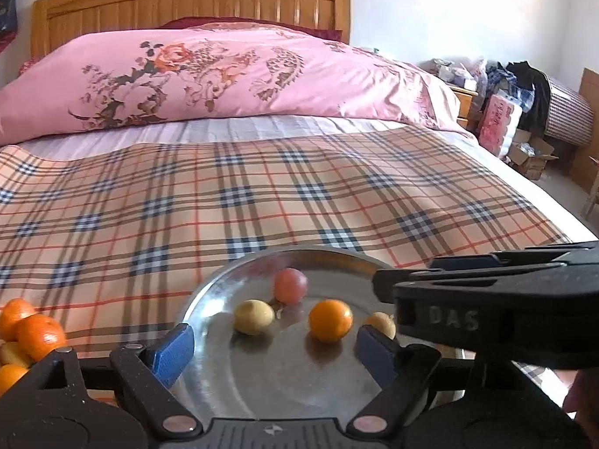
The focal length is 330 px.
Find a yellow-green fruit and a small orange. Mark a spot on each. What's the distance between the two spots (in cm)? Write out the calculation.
Yellow-green fruit: at (254, 316), depth ≈ 24.1 cm
Small orange: at (332, 316), depth ≈ 24.4 cm
Offset in the image plane ≈ 5.9 cm
Depth offset = 24.4 - 24.1 = 0.3 cm
Total distance = √(offset in the image plane² + depth offset²) = √(5.9² + 0.3²) = 5.9 cm
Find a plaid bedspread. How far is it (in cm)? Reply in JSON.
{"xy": [108, 241], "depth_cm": 34.2}
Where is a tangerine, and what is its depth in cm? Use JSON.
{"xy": [18, 308], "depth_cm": 21.3}
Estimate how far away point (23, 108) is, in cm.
55.9
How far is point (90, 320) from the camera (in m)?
0.251
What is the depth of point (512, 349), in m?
0.069
